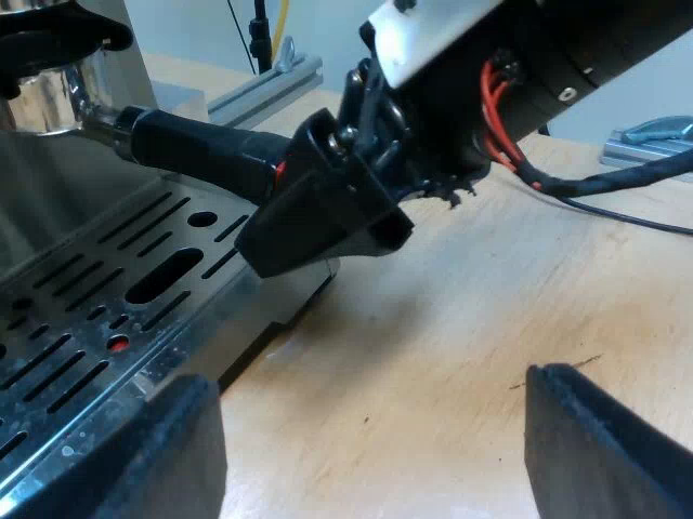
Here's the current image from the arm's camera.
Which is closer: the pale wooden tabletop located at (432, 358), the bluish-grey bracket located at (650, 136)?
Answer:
the pale wooden tabletop
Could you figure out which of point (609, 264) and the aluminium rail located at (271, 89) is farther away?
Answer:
the aluminium rail located at (271, 89)
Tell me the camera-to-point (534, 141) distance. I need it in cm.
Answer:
around 63.3 centimeters
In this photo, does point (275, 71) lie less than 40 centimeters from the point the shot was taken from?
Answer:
no
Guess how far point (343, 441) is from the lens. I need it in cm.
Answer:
around 34.9 centimeters
